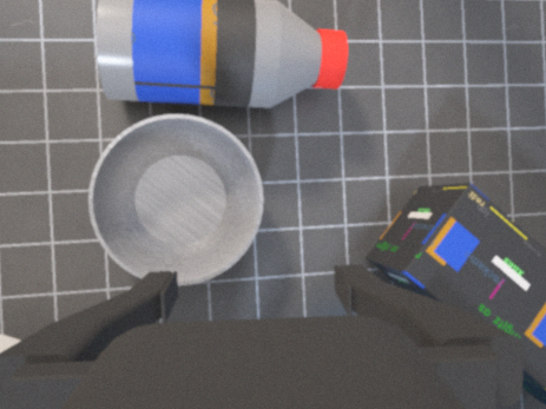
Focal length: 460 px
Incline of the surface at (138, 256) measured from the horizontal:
64 deg
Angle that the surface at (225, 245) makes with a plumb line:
30 deg
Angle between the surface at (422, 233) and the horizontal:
90 deg
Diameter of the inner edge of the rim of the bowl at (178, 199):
8.1cm
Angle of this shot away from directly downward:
9 deg
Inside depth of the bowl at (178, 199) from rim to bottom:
3.2cm
